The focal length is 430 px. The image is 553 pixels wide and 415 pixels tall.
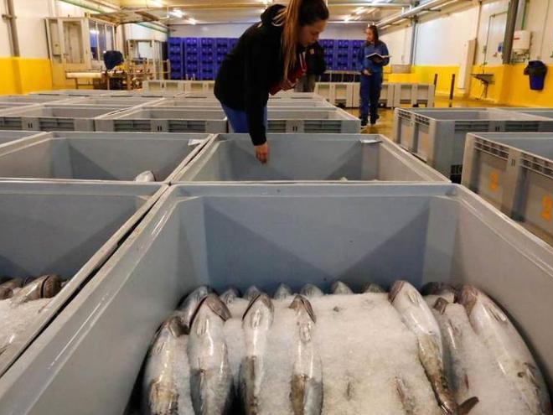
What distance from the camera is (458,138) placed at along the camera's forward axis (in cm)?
284

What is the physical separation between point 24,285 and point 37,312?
0.91 ft

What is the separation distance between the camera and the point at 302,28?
1.81 m

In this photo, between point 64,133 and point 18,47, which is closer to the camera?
point 64,133

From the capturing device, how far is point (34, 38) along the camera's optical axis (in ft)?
29.9

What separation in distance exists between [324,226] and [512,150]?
3.52 feet

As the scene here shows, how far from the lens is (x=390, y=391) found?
95cm

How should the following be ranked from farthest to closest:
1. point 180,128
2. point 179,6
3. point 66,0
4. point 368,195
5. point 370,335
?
1. point 179,6
2. point 66,0
3. point 180,128
4. point 368,195
5. point 370,335

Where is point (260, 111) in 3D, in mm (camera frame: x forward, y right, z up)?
(1924, -73, 431)

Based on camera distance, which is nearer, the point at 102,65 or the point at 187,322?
the point at 187,322

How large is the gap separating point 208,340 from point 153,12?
16.0 metres

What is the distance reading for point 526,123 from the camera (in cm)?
286

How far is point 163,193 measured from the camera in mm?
1301

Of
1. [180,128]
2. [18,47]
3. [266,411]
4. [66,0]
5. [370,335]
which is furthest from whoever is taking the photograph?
[66,0]

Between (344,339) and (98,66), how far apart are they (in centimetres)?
1074

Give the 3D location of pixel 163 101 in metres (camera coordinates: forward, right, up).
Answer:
(3.93, -1.03, 0.97)

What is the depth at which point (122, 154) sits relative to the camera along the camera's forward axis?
7.36ft

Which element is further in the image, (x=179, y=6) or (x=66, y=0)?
(x=179, y=6)

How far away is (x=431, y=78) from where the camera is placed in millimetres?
12766

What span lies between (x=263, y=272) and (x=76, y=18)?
33.6 ft

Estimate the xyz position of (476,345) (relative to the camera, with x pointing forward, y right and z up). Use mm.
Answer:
(1042, 495, -342)

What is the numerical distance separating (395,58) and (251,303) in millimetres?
17781

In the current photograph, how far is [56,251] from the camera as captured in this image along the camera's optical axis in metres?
1.42
